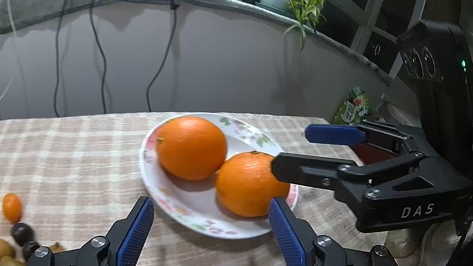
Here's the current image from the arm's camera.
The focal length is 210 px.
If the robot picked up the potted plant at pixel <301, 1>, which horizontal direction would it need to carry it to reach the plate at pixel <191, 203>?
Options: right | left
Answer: left
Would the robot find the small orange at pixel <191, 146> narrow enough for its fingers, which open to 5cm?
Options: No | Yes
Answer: No
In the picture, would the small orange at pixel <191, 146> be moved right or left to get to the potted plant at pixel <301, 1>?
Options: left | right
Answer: right
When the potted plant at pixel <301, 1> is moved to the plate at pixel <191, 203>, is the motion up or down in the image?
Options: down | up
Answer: down
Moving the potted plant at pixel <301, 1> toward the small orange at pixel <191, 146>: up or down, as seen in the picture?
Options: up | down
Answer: down
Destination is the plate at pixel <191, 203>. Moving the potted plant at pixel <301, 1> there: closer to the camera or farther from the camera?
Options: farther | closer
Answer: closer
